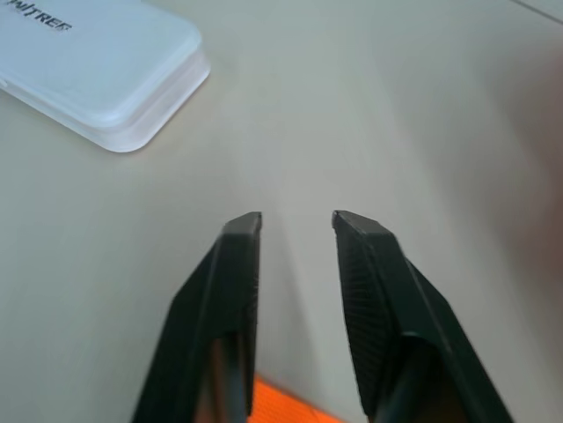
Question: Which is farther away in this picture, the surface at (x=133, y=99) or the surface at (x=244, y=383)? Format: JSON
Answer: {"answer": "surface at (x=133, y=99)"}

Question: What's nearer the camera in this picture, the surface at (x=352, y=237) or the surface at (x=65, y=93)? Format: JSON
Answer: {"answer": "surface at (x=352, y=237)"}

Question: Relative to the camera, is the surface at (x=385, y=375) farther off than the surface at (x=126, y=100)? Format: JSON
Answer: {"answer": false}

